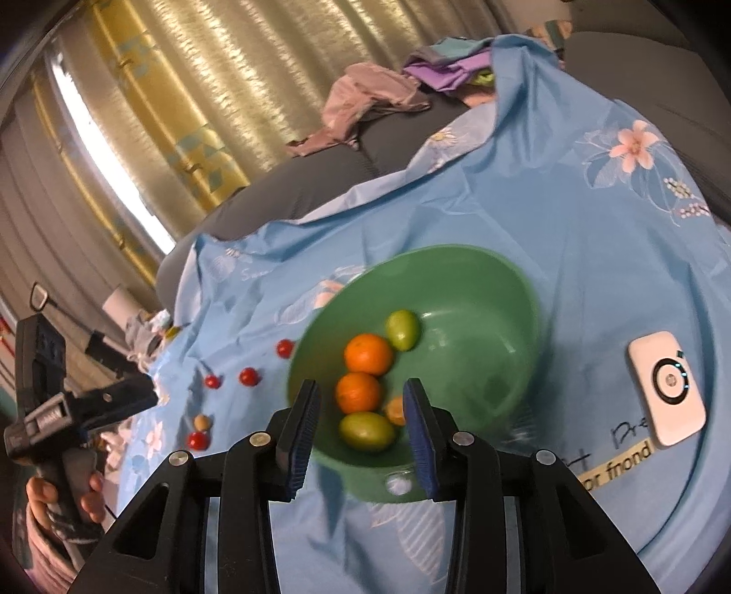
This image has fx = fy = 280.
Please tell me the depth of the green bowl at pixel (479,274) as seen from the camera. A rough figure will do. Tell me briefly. Looks like 228 mm.
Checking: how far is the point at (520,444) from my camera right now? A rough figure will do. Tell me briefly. 163 mm.
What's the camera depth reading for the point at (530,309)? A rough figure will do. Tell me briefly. Roughly 157 mm from the viewpoint.
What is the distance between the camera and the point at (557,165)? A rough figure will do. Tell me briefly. Around 382 mm.
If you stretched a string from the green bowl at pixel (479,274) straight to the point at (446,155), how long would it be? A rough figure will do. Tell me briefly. ~400 mm
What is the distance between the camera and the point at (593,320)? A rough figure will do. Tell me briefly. About 196 mm from the camera.
